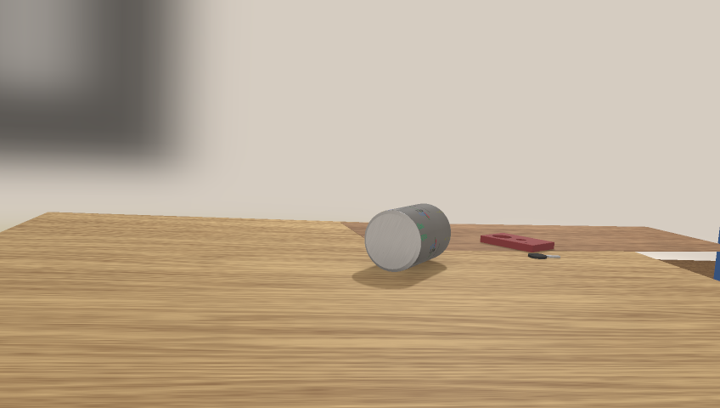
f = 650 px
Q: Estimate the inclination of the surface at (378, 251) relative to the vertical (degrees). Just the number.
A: 0
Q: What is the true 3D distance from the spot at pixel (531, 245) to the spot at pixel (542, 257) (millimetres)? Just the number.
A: 48
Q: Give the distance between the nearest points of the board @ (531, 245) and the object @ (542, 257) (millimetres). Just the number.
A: 21
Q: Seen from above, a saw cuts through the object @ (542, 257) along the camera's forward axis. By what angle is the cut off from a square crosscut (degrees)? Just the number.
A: 8
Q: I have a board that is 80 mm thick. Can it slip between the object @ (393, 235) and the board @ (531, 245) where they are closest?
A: yes
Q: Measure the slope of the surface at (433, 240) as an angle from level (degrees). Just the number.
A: 89
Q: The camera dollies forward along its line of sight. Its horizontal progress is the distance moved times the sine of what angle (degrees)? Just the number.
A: 83
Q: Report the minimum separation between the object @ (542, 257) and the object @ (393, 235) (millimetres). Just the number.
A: 143
